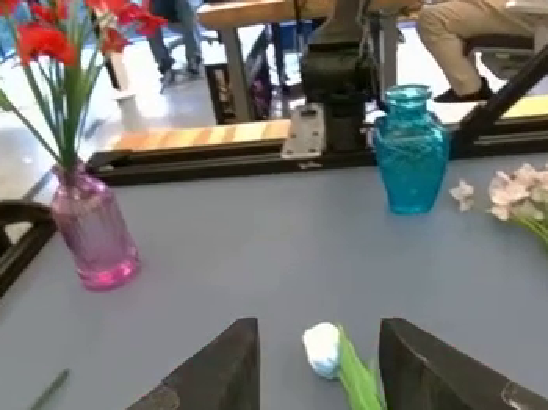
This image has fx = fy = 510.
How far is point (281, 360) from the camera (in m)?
0.406
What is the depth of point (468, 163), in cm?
61.3
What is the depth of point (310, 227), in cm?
55.6
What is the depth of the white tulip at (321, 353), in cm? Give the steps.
True size ~ 4.0 cm
Endpoints: (321, 323), (321, 376)
Size in pixels = 376 - 323 = 53 px
Depth = focal length * true size / size in pixels = 510 * 4.0 / 53 = 38.5 cm
